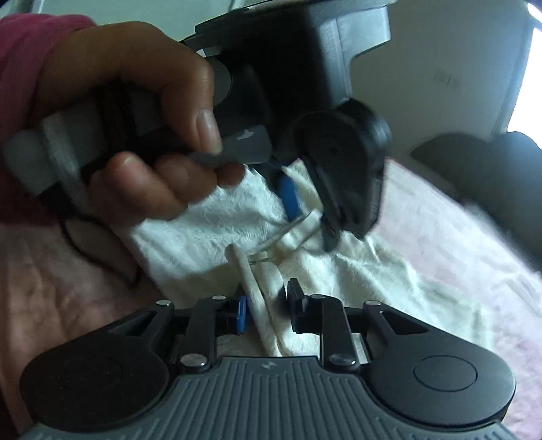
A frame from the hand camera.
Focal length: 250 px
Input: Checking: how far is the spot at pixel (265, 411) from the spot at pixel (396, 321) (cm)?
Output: 5.6 cm
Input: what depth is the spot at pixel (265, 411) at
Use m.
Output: 0.041 m
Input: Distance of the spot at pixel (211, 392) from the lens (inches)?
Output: 1.8 in
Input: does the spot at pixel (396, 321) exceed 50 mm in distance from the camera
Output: yep
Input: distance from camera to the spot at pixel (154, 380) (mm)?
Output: 46 mm
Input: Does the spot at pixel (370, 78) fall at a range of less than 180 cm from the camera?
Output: yep
